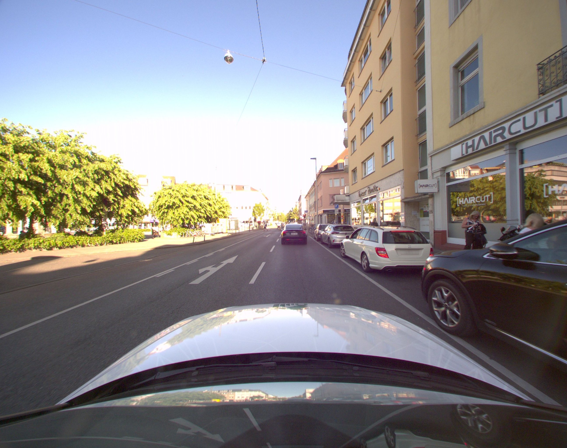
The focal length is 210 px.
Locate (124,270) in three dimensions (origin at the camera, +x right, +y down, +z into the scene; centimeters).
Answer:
(-607, 175, 788)

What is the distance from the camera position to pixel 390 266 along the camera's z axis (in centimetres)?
567

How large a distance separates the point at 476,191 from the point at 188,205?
83.0 ft

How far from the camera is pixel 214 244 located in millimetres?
16803

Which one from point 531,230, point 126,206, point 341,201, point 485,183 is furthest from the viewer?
point 341,201

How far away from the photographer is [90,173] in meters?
14.6

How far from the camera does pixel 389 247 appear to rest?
5.79m

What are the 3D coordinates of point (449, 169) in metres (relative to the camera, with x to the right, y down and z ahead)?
(7.05, -2.27, 9.21)

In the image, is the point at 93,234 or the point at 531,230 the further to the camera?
the point at 93,234

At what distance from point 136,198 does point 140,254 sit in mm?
10021

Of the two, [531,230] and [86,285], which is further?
[86,285]

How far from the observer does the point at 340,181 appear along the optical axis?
41.3 metres

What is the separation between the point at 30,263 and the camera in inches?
383

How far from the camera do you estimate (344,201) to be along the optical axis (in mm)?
23797

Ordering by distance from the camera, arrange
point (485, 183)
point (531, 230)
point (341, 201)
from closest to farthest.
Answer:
point (531, 230), point (485, 183), point (341, 201)

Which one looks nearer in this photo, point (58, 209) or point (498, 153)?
point (498, 153)

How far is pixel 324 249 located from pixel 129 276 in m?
8.84

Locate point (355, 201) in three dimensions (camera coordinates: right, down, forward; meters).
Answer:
(7.00, -2.18, 21.91)

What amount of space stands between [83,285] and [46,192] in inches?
493

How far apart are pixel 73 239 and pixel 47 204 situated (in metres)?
2.65

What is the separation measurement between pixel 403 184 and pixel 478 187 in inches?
133

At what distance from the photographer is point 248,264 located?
7990 mm

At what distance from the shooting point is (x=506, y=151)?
21.7 feet
